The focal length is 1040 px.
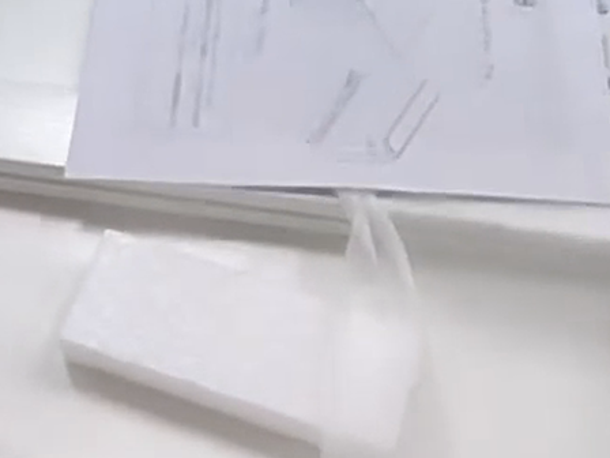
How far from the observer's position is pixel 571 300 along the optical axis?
0.52 meters

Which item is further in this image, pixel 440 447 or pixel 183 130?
pixel 183 130

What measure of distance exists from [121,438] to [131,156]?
0.14 meters

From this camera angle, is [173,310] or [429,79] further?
[429,79]

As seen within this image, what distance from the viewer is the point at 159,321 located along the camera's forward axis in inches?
19.54

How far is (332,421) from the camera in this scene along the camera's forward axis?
48.2cm

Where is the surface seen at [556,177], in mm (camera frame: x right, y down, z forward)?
(131, -27, 539)

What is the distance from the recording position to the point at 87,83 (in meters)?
0.56

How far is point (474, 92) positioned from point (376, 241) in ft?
0.36

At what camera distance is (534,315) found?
0.52 m

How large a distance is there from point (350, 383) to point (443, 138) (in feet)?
0.47

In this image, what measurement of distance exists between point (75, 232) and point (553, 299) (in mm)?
250

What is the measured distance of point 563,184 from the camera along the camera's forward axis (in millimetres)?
536

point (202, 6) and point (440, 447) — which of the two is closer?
point (440, 447)

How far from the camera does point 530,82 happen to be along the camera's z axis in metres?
0.56

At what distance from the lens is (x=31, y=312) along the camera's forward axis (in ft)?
1.73

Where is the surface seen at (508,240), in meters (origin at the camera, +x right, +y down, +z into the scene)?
(0.103, 0.006, 0.526)

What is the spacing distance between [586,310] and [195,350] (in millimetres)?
195

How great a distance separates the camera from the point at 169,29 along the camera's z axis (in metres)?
0.58

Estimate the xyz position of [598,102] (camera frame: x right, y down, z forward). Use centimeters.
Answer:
(15.9, -6.8, 55.8)

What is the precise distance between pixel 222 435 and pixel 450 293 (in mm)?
132
